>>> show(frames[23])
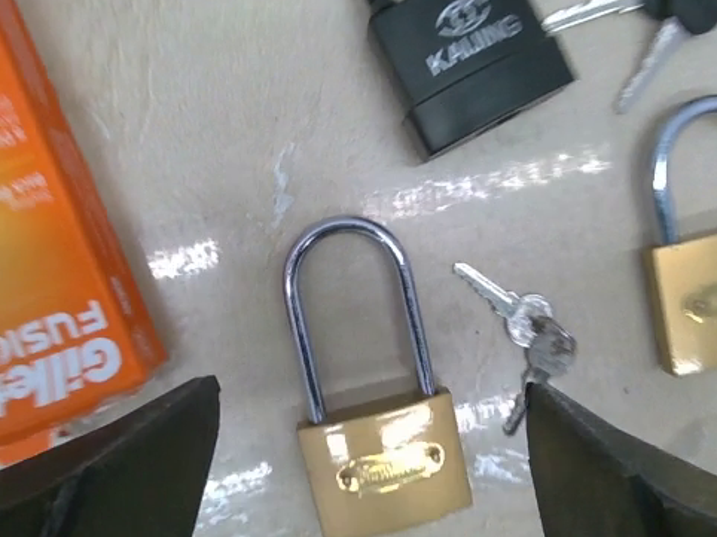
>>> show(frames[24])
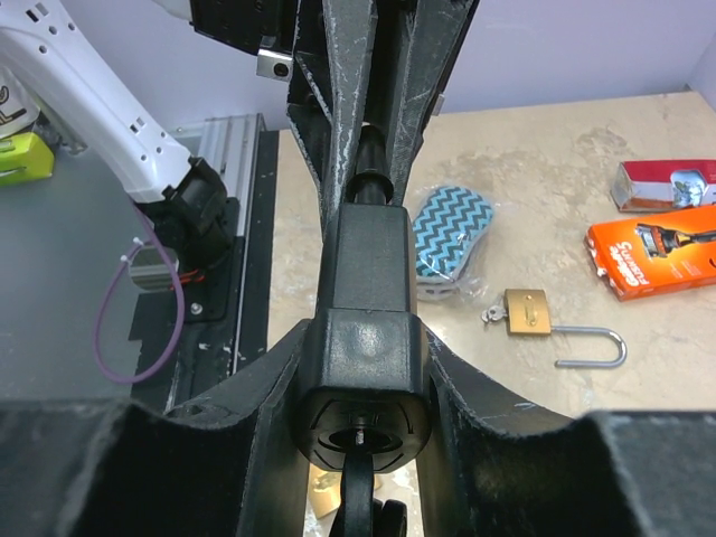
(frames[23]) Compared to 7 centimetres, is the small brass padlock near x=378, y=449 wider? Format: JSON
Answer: {"estimate": false}
